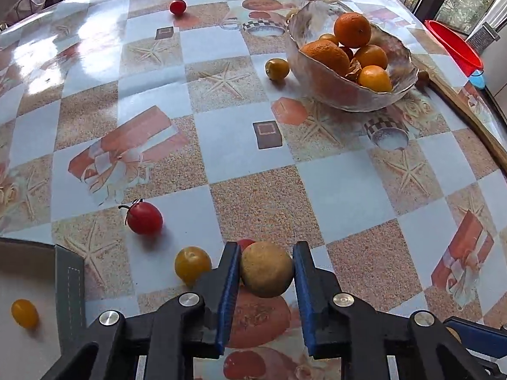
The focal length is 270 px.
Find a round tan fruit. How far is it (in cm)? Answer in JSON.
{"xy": [265, 269], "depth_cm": 10.6}
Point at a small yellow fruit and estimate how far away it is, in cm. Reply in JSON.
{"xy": [276, 69], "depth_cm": 21.9}
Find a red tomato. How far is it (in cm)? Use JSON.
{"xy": [177, 6], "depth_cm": 25.4}
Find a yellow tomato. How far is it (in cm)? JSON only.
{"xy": [192, 264], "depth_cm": 14.3}
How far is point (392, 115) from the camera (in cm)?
23.6
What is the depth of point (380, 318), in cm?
6.8
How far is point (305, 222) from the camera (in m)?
0.18
